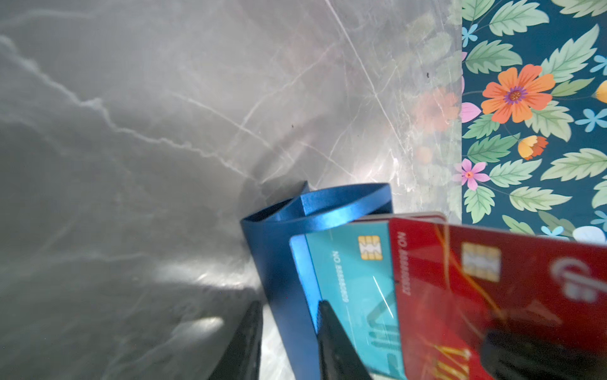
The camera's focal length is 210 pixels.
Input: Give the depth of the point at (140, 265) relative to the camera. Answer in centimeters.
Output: 6.6 centimeters
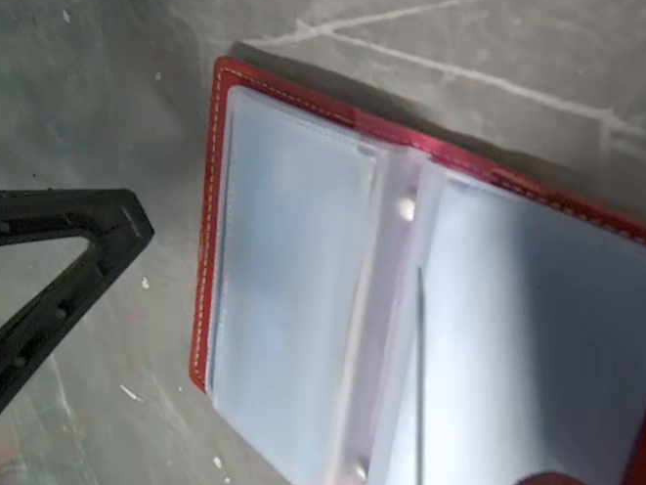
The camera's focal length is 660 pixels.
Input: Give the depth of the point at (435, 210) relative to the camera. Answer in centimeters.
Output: 14.6 centimeters
